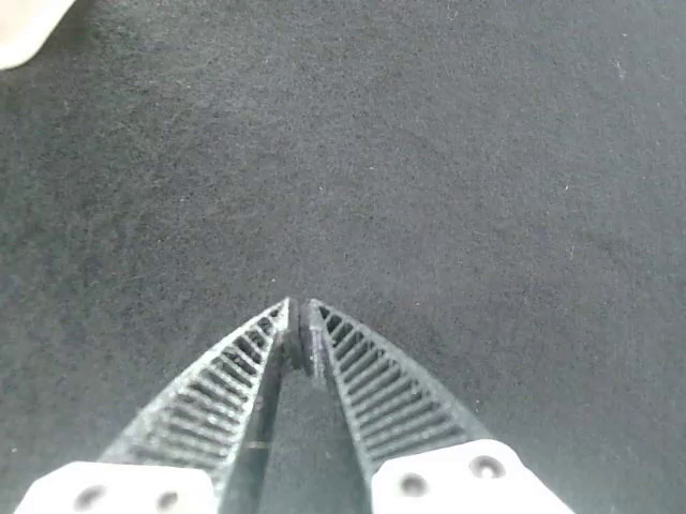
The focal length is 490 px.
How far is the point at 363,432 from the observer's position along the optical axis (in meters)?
0.09

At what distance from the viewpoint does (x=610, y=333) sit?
0.21 meters

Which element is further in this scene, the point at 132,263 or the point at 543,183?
the point at 543,183

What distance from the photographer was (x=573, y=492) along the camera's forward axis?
18.3 cm

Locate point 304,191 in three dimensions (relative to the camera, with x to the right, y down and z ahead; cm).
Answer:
(-1.2, -2.3, 19.0)

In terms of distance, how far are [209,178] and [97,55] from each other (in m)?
0.06

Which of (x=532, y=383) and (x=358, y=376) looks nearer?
(x=358, y=376)

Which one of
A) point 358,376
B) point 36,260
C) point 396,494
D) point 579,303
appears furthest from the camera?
point 579,303

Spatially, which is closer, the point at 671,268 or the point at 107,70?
the point at 107,70

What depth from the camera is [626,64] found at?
25.9cm

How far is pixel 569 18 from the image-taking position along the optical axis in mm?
258

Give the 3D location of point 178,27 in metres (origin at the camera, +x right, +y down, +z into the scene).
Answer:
(-0.063, -0.089, 0.196)

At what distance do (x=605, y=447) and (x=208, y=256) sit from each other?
0.558ft

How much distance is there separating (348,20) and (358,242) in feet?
0.34

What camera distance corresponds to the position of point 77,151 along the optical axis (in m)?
0.17

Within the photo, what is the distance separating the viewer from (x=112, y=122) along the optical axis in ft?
0.58

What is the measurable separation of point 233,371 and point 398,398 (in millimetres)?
35

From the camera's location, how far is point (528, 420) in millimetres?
187

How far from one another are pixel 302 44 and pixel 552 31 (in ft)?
0.44

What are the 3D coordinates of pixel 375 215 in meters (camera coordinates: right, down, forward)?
(0.016, -0.014, 0.195)

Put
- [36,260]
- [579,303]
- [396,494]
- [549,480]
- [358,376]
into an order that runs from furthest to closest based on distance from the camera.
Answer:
[579,303] > [549,480] > [36,260] > [358,376] > [396,494]

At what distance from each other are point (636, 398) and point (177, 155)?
8.20 inches

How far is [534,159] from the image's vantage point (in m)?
0.22
